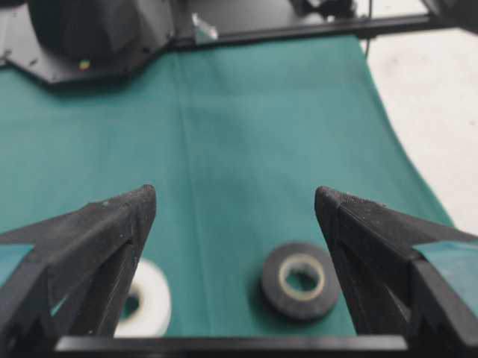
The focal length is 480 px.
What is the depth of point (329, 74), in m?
0.584
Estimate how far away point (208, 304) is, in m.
0.390
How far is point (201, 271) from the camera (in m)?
0.410
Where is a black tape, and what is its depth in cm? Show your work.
Location: (308, 259)
Opposite edges: (287, 244), (311, 318)
Size in pixels = √((311 − 287)² + (318 − 244)²) = 78 px
Real size ≈ 6.7 cm
Depth = focal length × real size ÷ size in pixels = 480 × 6.7 ÷ 78 = 41.2 cm
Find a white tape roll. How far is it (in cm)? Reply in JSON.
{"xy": [148, 321], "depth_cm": 36.2}
